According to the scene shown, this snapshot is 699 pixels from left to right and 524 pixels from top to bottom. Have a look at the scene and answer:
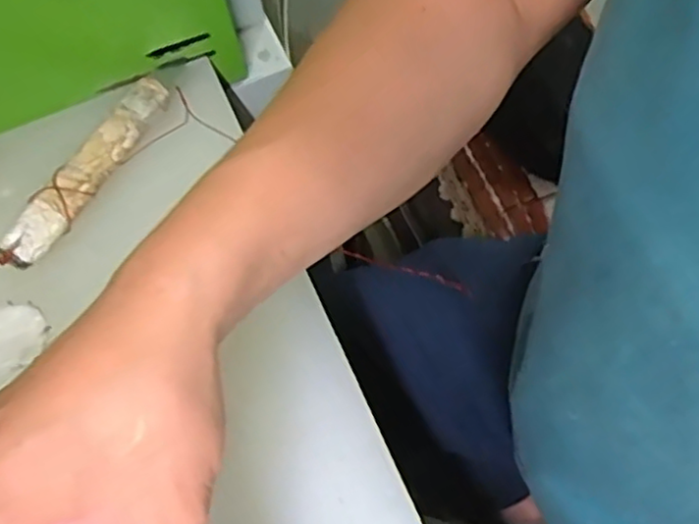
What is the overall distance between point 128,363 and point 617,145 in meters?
0.192

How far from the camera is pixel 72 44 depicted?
428 millimetres

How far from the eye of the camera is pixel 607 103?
0.265 meters

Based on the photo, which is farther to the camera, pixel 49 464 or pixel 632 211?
pixel 632 211

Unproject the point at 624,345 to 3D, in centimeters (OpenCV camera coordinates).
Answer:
(10.7, 3.3, 26.4)

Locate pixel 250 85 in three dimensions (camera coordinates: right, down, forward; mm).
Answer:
(-70, -125, 494)

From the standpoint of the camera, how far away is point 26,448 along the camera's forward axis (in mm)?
198

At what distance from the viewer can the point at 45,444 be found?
0.652 ft

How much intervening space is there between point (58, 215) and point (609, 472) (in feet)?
1.053

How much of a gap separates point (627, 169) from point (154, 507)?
7.95 inches

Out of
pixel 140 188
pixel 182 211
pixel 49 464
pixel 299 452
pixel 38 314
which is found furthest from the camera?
pixel 140 188

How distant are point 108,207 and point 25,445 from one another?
23.3 cm

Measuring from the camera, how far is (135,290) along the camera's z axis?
22.6cm

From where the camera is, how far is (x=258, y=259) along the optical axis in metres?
0.248

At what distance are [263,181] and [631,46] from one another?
14.1cm

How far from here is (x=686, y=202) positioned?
0.764 feet

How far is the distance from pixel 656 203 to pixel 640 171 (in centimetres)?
1.3

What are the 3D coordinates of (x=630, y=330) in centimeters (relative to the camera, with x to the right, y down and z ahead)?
(10.8, 2.6, 26.1)

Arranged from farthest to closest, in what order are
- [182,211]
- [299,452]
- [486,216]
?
[486,216] > [299,452] > [182,211]

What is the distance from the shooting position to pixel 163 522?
208 mm

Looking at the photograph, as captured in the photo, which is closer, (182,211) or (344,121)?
(182,211)

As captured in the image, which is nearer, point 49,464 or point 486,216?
point 49,464

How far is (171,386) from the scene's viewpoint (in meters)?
0.214
